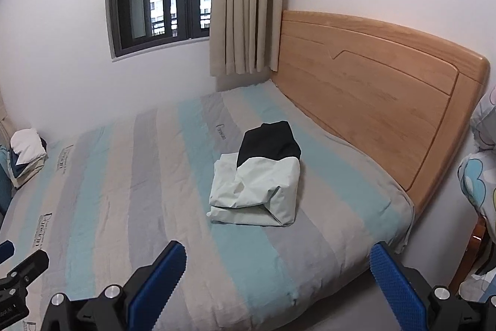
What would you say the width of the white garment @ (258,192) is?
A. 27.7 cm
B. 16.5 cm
A
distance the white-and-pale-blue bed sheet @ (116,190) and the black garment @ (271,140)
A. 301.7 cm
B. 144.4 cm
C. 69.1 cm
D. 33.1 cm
C
